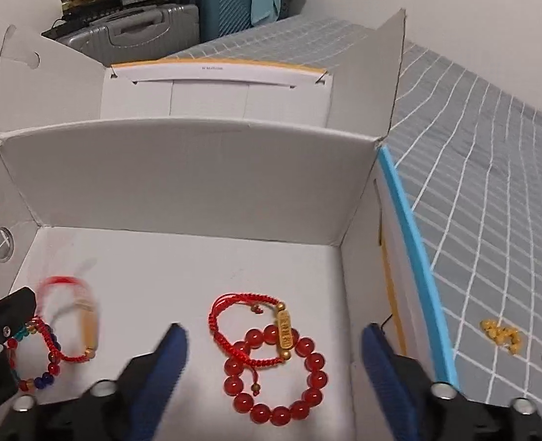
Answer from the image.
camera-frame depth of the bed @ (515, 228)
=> 14.2 inches
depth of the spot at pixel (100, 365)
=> 7.3 inches
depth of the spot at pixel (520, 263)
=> 12.0 inches
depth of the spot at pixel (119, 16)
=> 24.8 inches
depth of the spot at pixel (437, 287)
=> 10.4 inches
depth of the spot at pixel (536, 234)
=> 14.2 inches
